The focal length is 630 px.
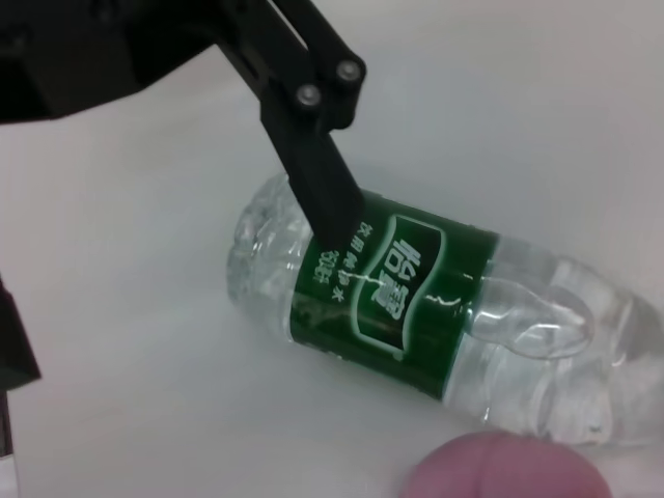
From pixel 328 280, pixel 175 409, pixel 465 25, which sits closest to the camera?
pixel 328 280

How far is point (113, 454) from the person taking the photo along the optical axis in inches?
9.53

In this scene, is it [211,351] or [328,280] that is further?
[211,351]

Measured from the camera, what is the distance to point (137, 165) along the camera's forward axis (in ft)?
0.944

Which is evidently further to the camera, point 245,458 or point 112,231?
point 112,231

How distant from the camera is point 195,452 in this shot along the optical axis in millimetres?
237

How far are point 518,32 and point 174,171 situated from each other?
16.6 centimetres

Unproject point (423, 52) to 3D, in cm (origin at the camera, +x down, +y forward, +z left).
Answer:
(-9.0, 28.6, -3.8)

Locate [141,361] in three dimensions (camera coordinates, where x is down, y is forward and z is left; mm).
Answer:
(45, 254, 79)

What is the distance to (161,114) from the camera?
296mm

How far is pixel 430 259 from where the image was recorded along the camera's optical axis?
0.666 ft

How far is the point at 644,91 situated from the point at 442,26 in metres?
0.092

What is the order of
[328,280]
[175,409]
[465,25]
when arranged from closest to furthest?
1. [328,280]
2. [175,409]
3. [465,25]

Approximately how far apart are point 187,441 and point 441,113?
17.0 centimetres

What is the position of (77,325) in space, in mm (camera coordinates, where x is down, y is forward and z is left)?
(31, 264, 109)

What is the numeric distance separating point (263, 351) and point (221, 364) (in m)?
0.017

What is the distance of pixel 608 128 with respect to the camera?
0.260 metres

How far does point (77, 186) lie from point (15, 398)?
0.096 meters

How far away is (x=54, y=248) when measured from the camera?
0.279 m

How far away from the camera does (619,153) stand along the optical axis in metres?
0.255

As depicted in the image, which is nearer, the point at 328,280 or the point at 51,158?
the point at 328,280

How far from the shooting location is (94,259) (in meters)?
0.274

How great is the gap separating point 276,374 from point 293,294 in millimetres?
46
